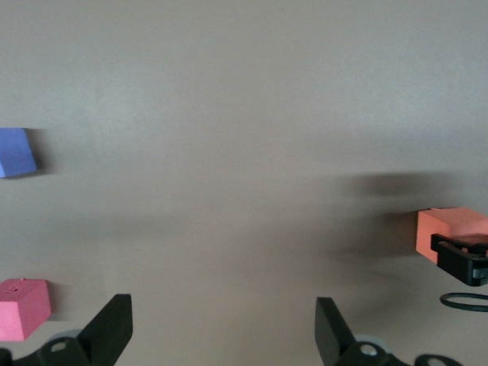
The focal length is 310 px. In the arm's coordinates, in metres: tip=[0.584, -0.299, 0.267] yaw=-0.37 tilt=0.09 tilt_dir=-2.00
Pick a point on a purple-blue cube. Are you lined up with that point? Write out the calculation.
Purple-blue cube: at (7, 154)
Spot straight below the gripper: (237, 206)
Offset right in the picture ≈ -0.278 m
Offset up in the picture ≈ 0.079 m
Picture right, in the arm's axes = (cos(yaw), sin(yaw)) = (cos(-0.37), sin(-0.37)) = (0.932, -0.362)
Picture up, in the arm's axes = (-sin(yaw), cos(yaw)) = (0.362, 0.932)
Move = offset right * picture right + offset up * picture up = -0.278 * (0.932, -0.362) + 0.079 * (0.362, 0.932) = (-0.230, 0.174) m
Target = tip + move = (0.584, -0.299) + (-0.230, 0.174) = (0.354, -0.125) m
Length of the move = sqrt((-0.230)^2 + 0.174^2) = 0.288 m
Lined up (within 0.02 m)? 0.288 >= 0.02, so no
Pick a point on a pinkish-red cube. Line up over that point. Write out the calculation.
Pinkish-red cube: at (17, 308)
Spot straight below the gripper: (237, 206)
Offset right in the picture ≈ -0.291 m
Offset up in the picture ≈ -0.123 m
Picture right, in the arm's axes = (cos(yaw), sin(yaw)) = (cos(-0.37), sin(-0.37)) = (0.932, -0.362)
Picture up, in the arm's axes = (-sin(yaw), cos(yaw)) = (0.362, 0.932)
Move = offset right * picture right + offset up * picture up = -0.291 * (0.932, -0.362) + (-0.123) * (0.362, 0.932) = (-0.316, -0.009) m
Target = tip + move = (0.584, -0.299) + (-0.316, -0.009) = (0.268, -0.308) m
Length of the move = sqrt((-0.316)^2 + (-0.009)^2) = 0.316 m
Lined up before moving (within 0.02 m)? 0.316 >= 0.02, so no
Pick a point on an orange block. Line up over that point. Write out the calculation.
Orange block: at (454, 233)
Spot straight below the gripper: (237, 206)
Offset right in the picture ≈ 0.261 m
Offset up in the picture ≈ -0.024 m
Picture right, in the arm's axes = (cos(yaw), sin(yaw)) = (cos(-0.37), sin(-0.37)) = (0.932, -0.362)
Picture up, in the arm's axes = (-sin(yaw), cos(yaw)) = (0.362, 0.932)
Move = offset right * picture right + offset up * picture up = 0.261 * (0.932, -0.362) + (-0.024) * (0.362, 0.932) = (0.235, -0.117) m
Target = tip + move = (0.584, -0.299) + (0.235, -0.117) = (0.819, -0.416) m
Length of the move = sqrt(0.235^2 + (-0.117)^2) = 0.263 m
Lined up before moving (within 0.02 m)? 0.263 >= 0.02, so no
